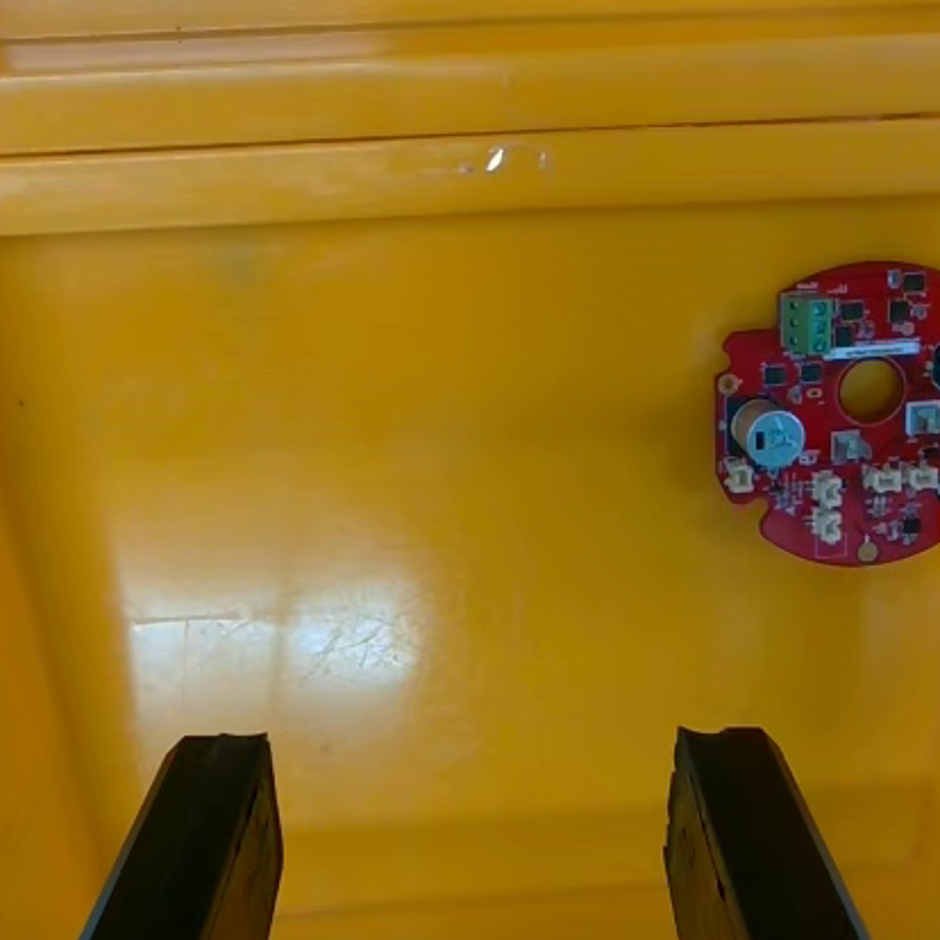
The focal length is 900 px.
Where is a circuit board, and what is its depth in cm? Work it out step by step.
Pixel: (868, 412)
Opposite edges: (862, 262), (877, 563)
Apparent size = sqrt((877 - 862)^2 + (563 - 262)^2) = 301 px
Physical size: about 9.0 cm
Distance from the camera = focal length * physical size / apparent size = 900 * 9.0 / 301 = 26.9 cm
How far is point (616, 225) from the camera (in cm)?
24.5
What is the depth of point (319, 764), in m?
0.302
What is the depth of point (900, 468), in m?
0.258
